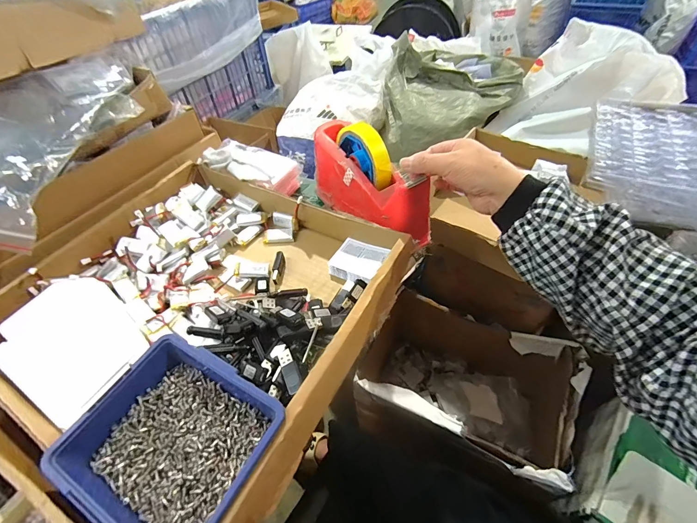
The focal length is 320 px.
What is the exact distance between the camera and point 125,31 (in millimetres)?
539

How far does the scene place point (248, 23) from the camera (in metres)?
1.407

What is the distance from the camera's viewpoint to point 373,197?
40.4 centimetres

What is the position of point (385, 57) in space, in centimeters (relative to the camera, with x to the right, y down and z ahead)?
(16.0, -89.3, 141.5)

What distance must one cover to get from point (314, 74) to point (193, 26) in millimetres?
518

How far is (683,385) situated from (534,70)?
4.191 ft

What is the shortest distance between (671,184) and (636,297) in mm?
470

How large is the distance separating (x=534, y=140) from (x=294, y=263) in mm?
1080

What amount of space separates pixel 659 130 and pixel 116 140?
981 millimetres

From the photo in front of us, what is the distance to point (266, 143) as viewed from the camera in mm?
1235

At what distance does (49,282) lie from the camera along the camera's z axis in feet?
1.263

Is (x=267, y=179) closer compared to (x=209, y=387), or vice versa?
(x=209, y=387)

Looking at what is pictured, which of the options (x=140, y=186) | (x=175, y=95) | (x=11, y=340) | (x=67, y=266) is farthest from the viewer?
(x=175, y=95)

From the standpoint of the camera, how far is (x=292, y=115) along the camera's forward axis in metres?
1.209

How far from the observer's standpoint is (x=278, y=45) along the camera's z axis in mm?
1669

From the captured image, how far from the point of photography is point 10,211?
33.8cm

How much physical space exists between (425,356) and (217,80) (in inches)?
53.52

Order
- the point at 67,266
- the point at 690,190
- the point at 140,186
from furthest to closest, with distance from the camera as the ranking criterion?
1. the point at 690,190
2. the point at 140,186
3. the point at 67,266

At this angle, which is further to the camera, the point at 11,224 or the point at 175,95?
the point at 175,95

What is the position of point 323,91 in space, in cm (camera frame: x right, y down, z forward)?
(-9.1, -61.7, 117.4)

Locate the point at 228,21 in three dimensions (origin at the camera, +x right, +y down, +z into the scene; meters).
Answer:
(-0.477, -0.953, 1.289)

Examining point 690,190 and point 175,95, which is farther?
point 175,95

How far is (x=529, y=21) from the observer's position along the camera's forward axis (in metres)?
2.188
